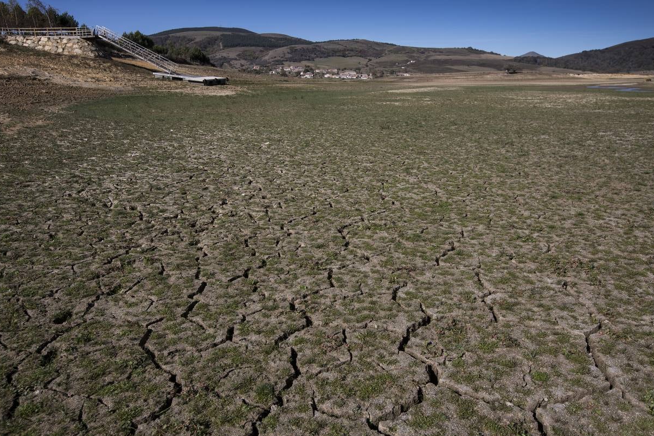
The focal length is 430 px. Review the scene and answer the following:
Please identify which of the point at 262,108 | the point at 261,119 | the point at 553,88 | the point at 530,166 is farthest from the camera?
the point at 553,88

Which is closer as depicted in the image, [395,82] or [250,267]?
[250,267]

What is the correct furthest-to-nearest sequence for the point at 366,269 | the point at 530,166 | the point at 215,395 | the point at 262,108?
1. the point at 262,108
2. the point at 530,166
3. the point at 366,269
4. the point at 215,395

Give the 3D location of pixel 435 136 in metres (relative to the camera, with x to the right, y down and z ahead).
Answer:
(3.42, -2.55, 13.49)

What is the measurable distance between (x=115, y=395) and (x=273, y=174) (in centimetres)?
630

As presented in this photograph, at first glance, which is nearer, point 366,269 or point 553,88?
point 366,269

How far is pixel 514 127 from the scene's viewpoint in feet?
50.2

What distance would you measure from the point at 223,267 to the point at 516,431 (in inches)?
135

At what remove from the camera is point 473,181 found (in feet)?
28.1

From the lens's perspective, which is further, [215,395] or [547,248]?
[547,248]

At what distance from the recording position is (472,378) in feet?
10.8

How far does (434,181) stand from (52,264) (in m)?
6.58

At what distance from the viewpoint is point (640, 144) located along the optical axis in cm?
1209

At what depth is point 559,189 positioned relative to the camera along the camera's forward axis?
26.4 feet

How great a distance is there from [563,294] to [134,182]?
24.1ft

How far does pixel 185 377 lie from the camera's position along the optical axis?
129 inches

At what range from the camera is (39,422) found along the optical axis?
2.84 metres

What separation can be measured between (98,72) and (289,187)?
1129 inches

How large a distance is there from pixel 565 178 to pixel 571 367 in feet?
21.0

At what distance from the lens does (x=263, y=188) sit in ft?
26.4

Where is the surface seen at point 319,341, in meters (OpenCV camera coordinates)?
(-0.07, 1.07, 3.75)

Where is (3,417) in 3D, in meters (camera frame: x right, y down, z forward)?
(-2.14, 1.32, 2.86)

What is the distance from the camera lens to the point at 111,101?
21169 mm
